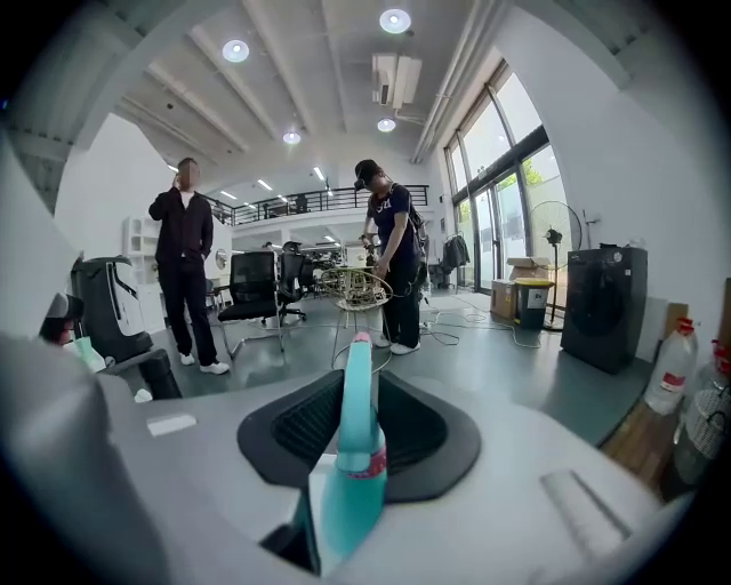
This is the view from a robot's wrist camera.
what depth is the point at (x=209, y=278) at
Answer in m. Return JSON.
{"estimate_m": 3.34}

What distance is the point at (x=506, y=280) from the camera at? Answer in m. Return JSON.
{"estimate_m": 2.04}

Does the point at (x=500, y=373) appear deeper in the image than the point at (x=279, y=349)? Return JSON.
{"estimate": false}

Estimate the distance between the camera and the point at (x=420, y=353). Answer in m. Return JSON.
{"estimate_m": 1.35}

